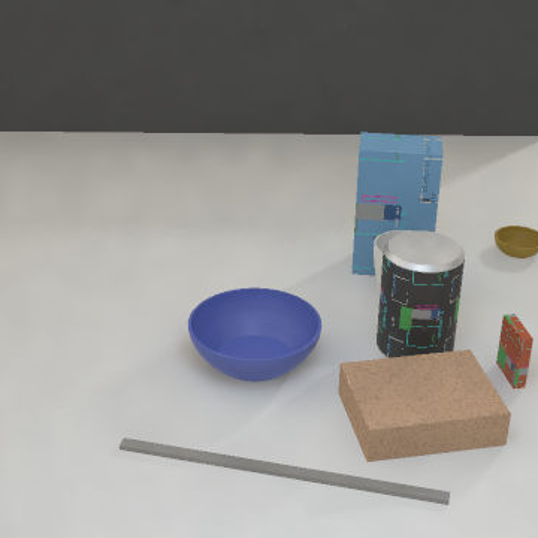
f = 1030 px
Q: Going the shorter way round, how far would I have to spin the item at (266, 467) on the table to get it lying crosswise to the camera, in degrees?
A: 13°
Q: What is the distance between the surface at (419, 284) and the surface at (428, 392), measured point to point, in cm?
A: 10 cm
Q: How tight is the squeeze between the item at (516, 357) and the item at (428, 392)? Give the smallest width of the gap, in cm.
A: 4 cm
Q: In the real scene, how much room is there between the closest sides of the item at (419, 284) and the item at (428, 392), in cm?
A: 2 cm
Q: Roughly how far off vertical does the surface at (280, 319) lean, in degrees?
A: 36°
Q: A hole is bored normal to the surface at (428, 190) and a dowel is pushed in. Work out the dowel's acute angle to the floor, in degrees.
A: 0°
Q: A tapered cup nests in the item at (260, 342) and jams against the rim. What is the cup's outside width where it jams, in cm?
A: 12 cm
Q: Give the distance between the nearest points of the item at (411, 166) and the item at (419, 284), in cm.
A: 9 cm
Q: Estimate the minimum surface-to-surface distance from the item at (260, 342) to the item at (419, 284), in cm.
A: 6 cm
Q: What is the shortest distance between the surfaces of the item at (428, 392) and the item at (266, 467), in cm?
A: 2 cm
